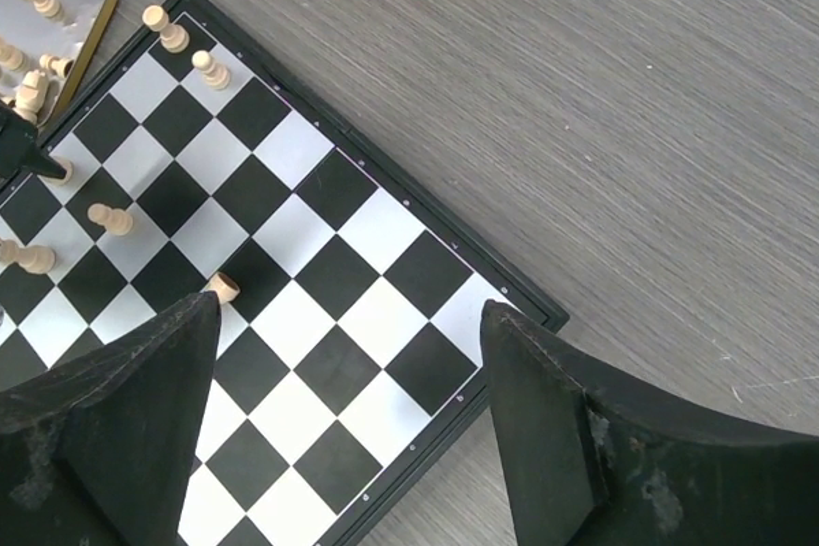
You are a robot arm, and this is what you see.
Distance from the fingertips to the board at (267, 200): 20.6 centimetres.
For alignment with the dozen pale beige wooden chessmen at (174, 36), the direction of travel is left.
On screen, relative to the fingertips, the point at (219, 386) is lower.
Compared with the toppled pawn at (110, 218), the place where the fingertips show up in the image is lower.
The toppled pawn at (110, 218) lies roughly 24.0 centimetres from the fingertips.
